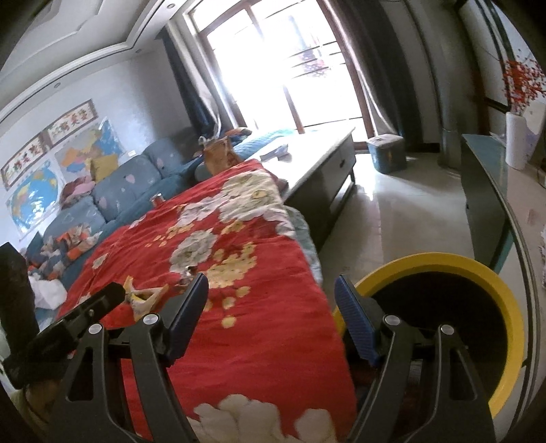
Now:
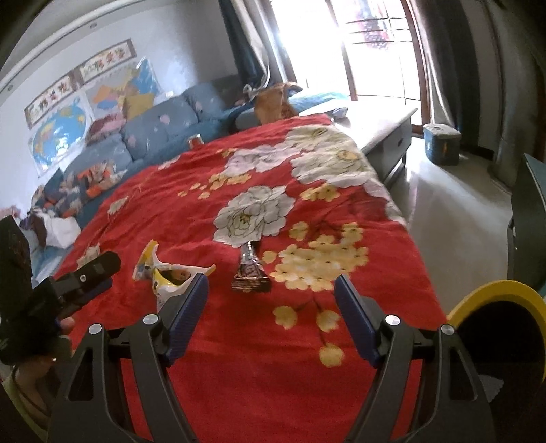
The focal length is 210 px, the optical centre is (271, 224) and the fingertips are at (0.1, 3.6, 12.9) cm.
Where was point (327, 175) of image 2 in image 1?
[239, 213]
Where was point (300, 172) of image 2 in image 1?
[224, 215]
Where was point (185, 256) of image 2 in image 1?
[151, 285]
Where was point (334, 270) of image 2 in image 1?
[235, 274]
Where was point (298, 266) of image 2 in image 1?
[215, 276]
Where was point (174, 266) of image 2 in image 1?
[143, 290]
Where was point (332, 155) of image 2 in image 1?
[248, 197]
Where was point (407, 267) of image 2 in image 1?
[283, 263]
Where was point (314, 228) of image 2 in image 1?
[227, 251]
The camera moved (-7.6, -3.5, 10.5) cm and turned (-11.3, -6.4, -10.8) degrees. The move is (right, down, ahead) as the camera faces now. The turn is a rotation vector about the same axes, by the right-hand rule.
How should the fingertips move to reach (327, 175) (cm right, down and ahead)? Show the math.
In image 1: (239, 213)
Lens distortion: small
With the camera's turn undone = (239, 213) rotated by (11.3, 6.4, 10.8) degrees = (269, 167)
Parallax in x = 269 - 327 = -58 px
Pixels from centre = 269 - 271 = -2 px
Depth = (focal length * move right - pixels from centre * move ahead) / parallax = (210 * (-7.6) - (-2) * 10.5) / (-58) = (-1596 - (-21)) / (-58) = -1575 / (-58) = 27.2 cm
Right of the camera ≈ 7.5 cm
Down from the camera ≈ -6.7 cm
From the fingertips = (right, down, depth) - fingertips = (7.5, -6.7, 27.2) - (0.1, 3.6, 12.9) = (7.4, -10.3, 14.3) cm
Would closing now pinch that exact spot? no
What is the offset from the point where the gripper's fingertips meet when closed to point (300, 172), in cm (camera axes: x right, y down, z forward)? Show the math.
In image 1: (224, 215)
Lens distortion: small
With the camera's turn undone = (224, 215) rotated by (11.3, 6.4, 10.8) degrees = (253, 167)
Parallax in x = 253 - 300 = -47 px
Pixels from centre = 253 - 271 = -18 px
Depth = (focal length * move right - pixels from centre * move ahead) / parallax = (210 * (-7.6) - (-18) * 10.5) / (-47) = (-1596 - (-189)) / (-47) = -1407 / (-47) = 29.9 cm
Right of the camera ≈ 4.3 cm
Down from the camera ≈ -7.6 cm
From the fingertips = (right, down, depth) - fingertips = (4.3, -7.6, 29.9) - (0.1, 3.6, 12.9) = (4.2, -11.2, 17.0) cm
Would closing now pinch that exact spot? no
